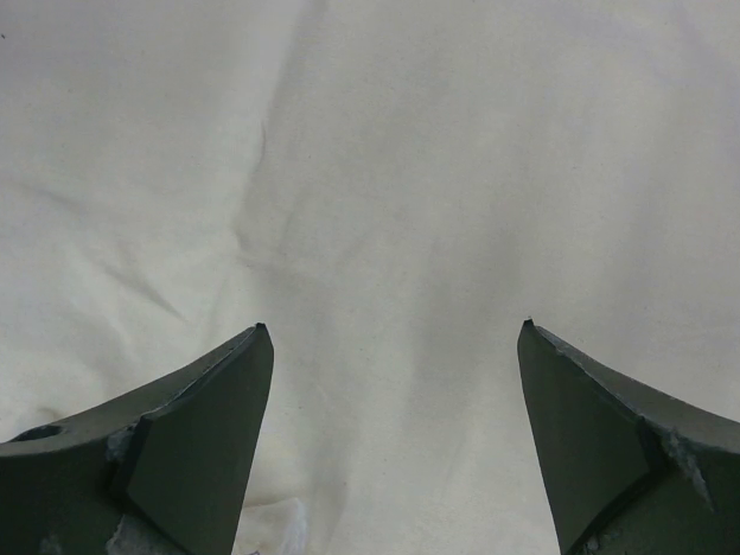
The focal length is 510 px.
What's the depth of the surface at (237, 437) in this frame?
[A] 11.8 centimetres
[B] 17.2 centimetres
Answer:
A
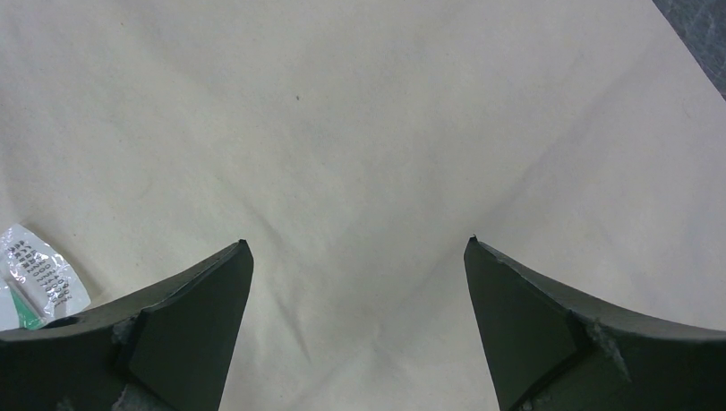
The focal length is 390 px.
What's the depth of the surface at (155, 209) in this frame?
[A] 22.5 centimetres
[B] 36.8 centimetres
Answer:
A
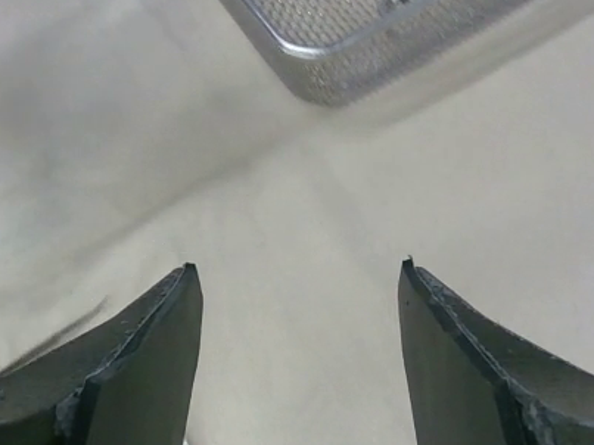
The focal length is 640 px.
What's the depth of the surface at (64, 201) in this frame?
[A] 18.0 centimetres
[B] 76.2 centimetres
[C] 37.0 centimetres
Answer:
C
